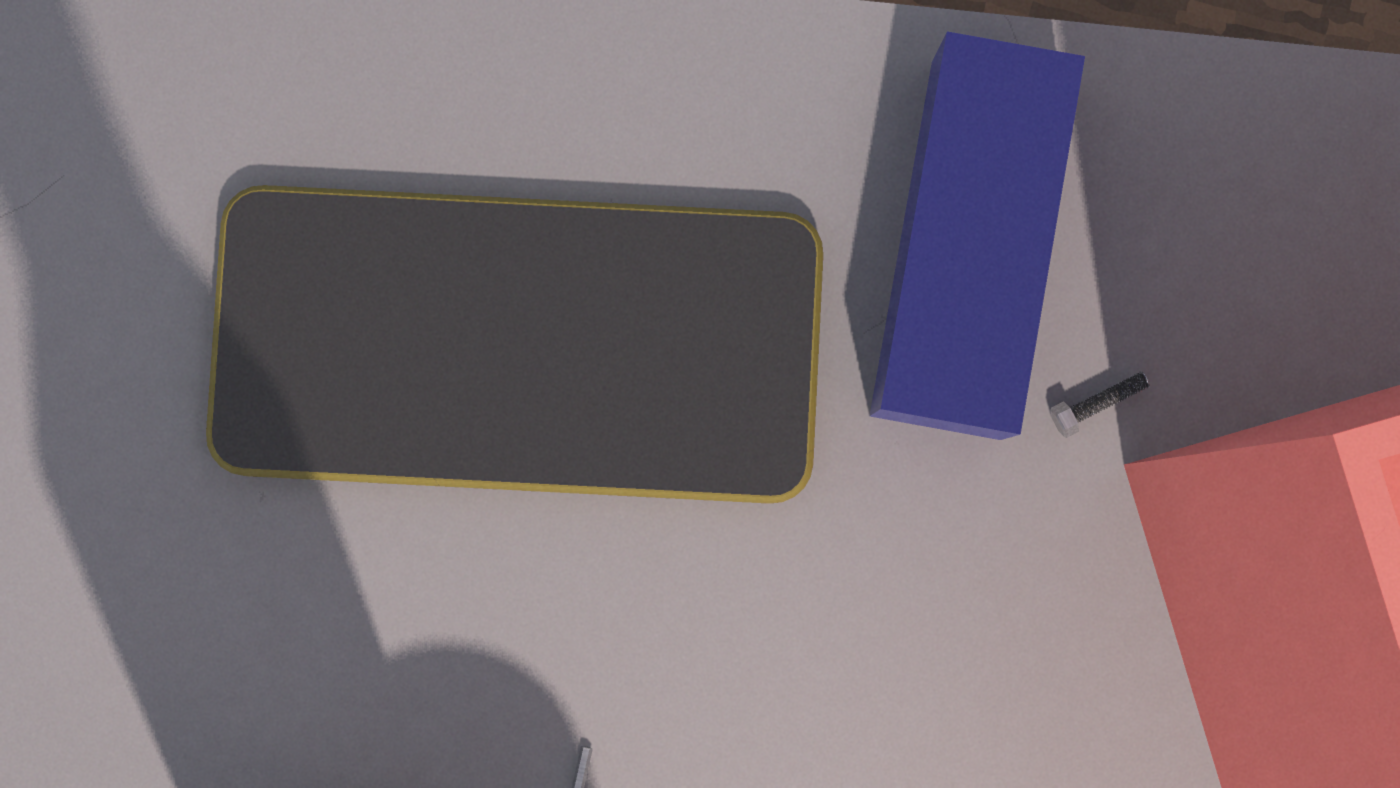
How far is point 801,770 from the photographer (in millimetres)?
506

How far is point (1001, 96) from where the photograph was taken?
48.5cm

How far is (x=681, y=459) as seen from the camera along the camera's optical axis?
0.50 metres

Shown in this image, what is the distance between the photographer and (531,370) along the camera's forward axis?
50.5cm

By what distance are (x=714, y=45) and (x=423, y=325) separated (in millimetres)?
110

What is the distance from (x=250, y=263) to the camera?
50.7cm

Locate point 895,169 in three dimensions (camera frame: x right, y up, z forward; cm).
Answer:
(5.3, 6.1, 51.6)

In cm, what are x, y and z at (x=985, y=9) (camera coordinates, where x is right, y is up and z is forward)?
(21.2, 28.6, 141.9)

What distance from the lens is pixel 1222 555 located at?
0.44 metres

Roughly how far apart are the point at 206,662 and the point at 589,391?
125 mm

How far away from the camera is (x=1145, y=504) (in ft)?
1.64

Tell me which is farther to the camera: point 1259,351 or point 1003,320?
point 1259,351

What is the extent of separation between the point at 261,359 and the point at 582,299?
86 mm

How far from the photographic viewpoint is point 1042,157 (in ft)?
1.59

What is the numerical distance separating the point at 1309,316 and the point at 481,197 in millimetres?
225

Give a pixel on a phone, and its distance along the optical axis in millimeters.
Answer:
(515, 344), 505 millimeters
